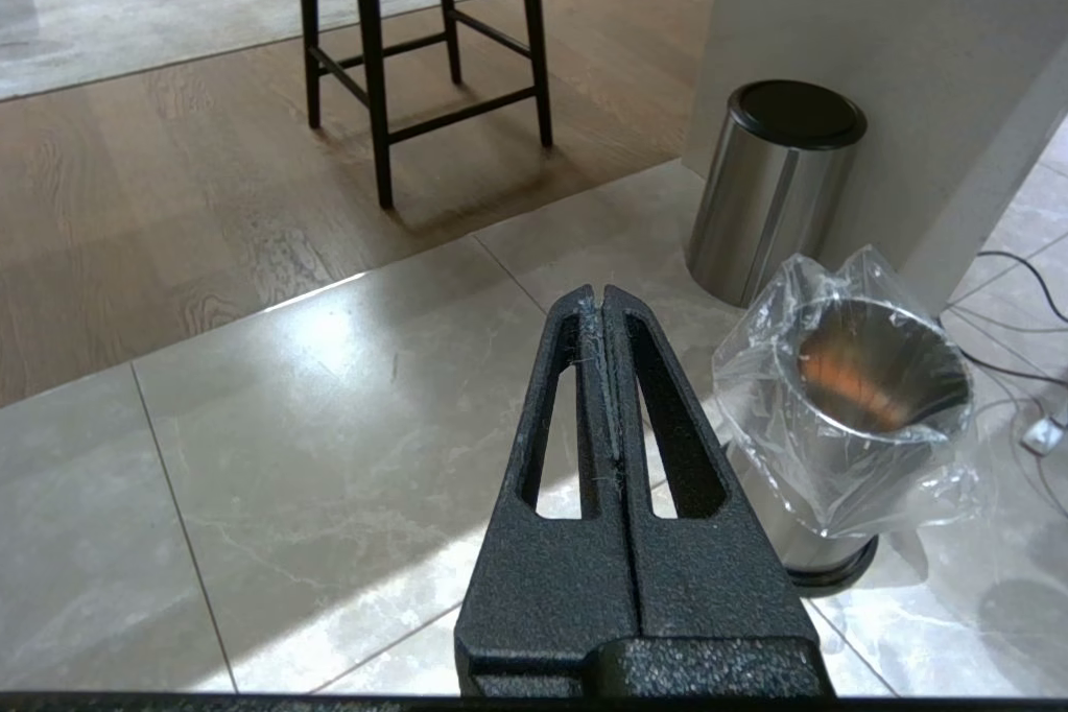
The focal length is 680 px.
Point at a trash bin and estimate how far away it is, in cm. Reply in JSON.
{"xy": [792, 131], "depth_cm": 98.0}
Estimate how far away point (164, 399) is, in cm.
102.6
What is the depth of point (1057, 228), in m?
1.366
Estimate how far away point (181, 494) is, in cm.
91.4
